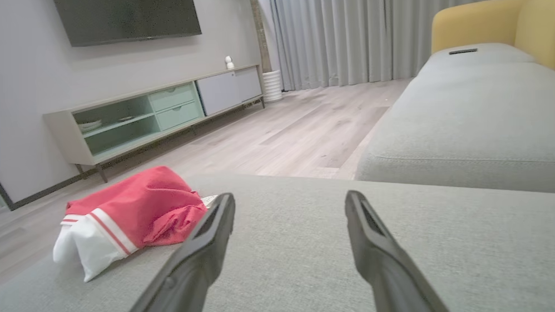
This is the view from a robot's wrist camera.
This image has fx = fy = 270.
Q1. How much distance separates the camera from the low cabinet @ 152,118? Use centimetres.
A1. I'd say 217.1 cm.

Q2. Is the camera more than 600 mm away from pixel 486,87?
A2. Yep.

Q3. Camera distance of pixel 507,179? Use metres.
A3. The camera is 0.465 m from pixel 507,179.

